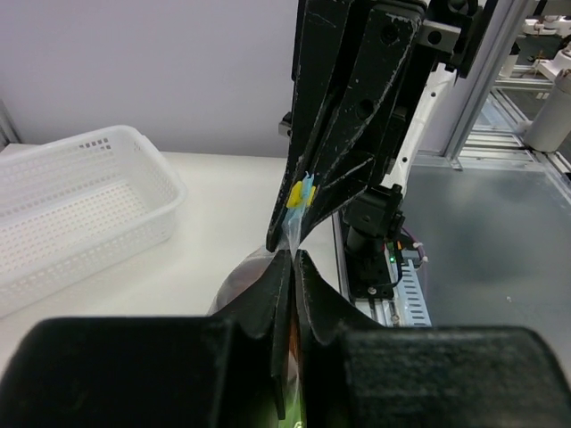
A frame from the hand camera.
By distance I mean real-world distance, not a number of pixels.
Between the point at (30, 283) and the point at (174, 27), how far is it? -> 18.9 in
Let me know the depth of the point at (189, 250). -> 23.0 in
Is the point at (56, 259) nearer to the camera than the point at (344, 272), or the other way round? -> The point at (56, 259)
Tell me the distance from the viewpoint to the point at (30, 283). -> 17.8 in
